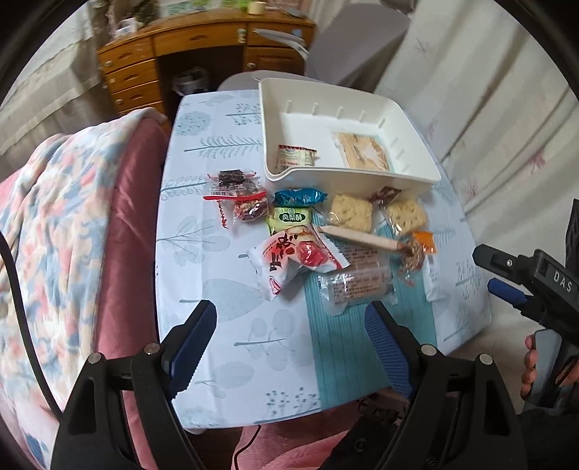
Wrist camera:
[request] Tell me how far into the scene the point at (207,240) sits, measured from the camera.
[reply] ~30.3 cm
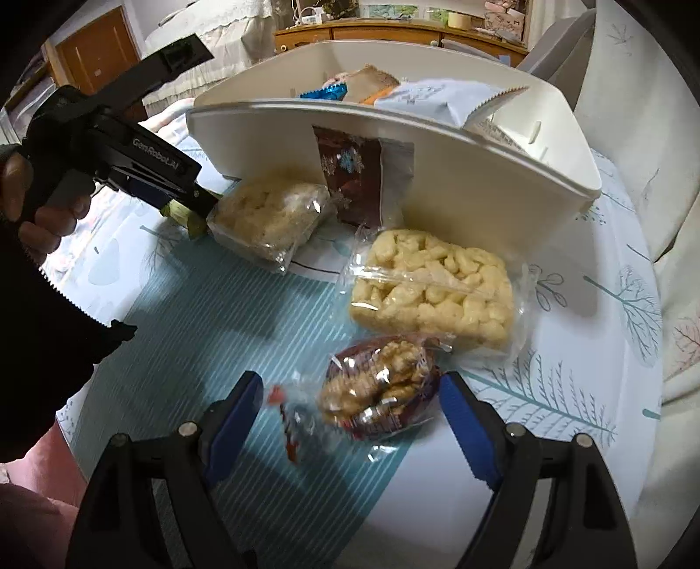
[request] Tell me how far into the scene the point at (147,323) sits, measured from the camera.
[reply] ~16.4 cm
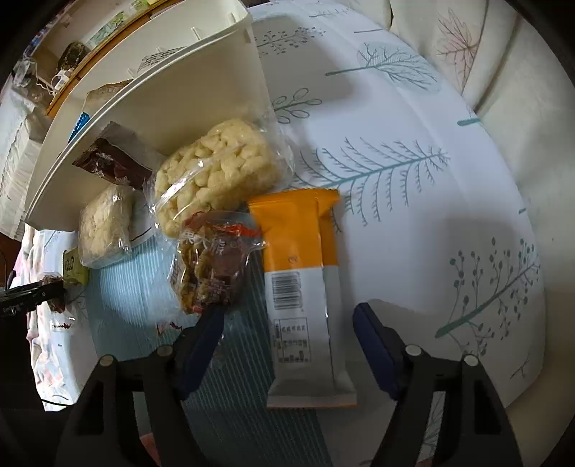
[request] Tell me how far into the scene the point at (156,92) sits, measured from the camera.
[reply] ~7.8 cm
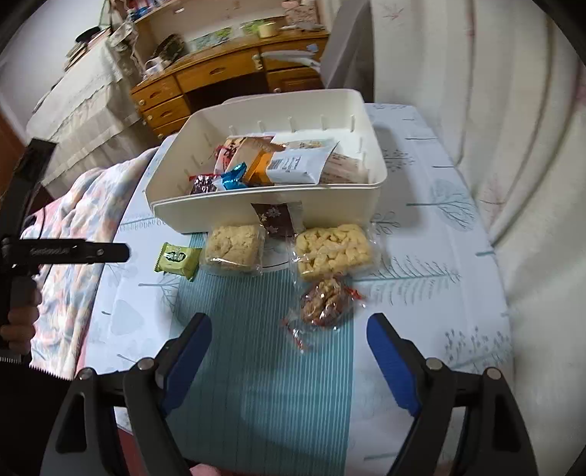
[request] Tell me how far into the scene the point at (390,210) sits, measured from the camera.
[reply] ~30.2 cm
